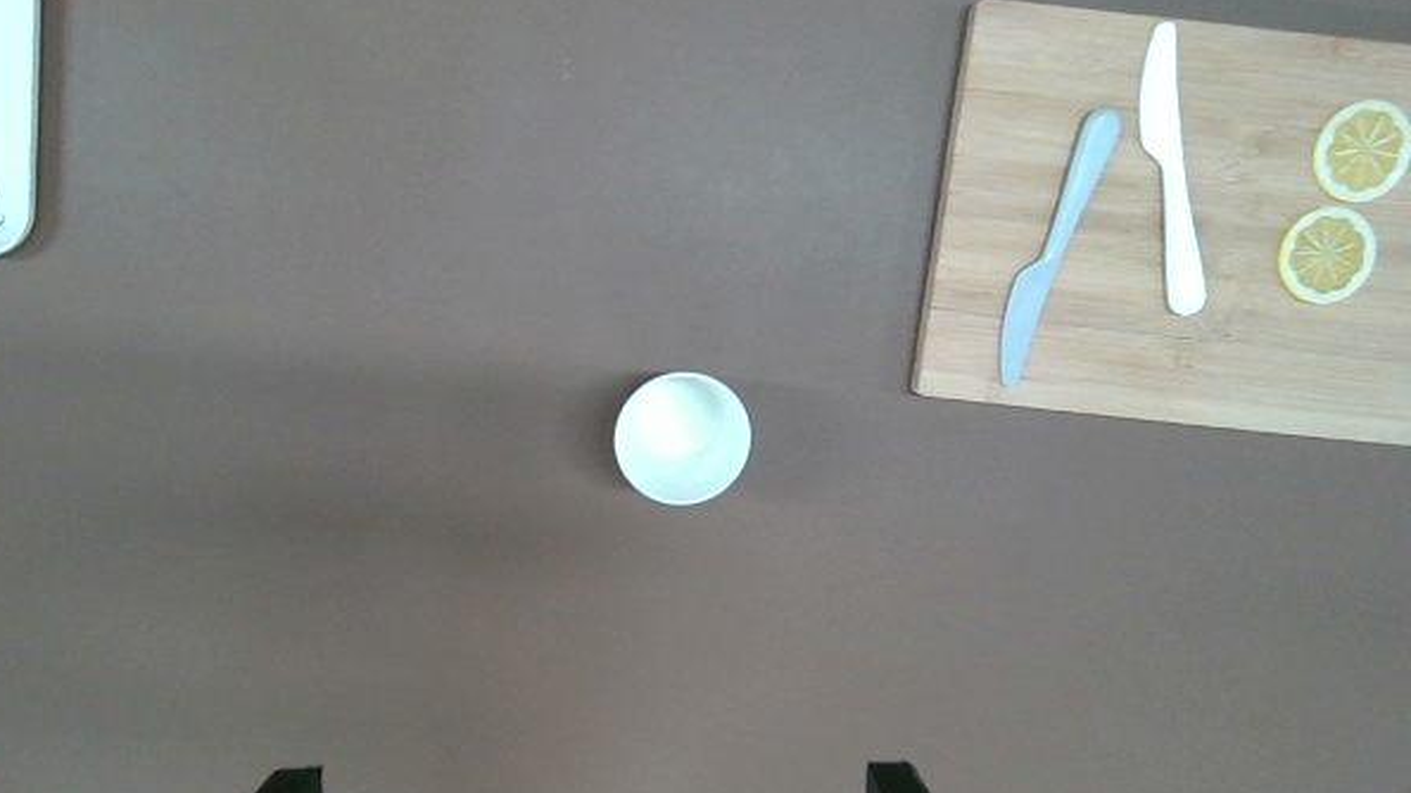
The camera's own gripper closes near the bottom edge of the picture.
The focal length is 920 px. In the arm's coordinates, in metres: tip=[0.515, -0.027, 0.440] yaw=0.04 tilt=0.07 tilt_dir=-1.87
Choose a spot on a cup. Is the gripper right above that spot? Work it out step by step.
Cup: at (685, 428)
Going straight down, the gripper lands at: (646, 431)
Error right in the image ≈ 0.023 m
Error up in the image ≈ 0.001 m
Image right, in the arm's axes = (cos(yaw), sin(yaw)) = (cos(0.04), sin(0.04)) = (0.999, 0.040)
Image up, in the arm's axes = (-sin(yaw), cos(yaw)) = (-0.040, 0.999)
Move = error right · image right + error up · image up = 0.023 · (0.999, 0.040) + 0.001 · (-0.040, 0.999) = (0.023, 0.002) m
New position = tip + move = (0.515, -0.027) + (0.023, 0.002) = (0.538, -0.025) m
Distance to move = √(0.023² + 0.002²) = 0.023 m
Lined up (within 0.02 m)? 0.023 ≥ 0.02, so no
